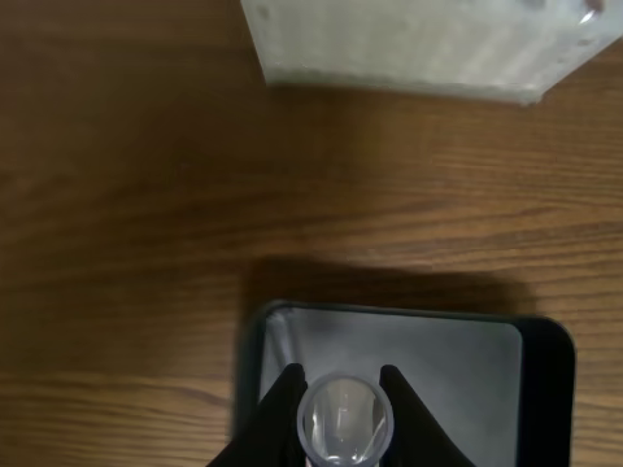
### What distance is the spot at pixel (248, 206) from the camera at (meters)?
0.274

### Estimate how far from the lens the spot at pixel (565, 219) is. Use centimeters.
27.1

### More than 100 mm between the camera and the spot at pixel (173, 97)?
Yes.

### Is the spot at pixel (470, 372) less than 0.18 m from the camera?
No.

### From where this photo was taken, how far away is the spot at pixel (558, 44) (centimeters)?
21.2

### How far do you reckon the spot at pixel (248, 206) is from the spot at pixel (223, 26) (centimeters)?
12.3

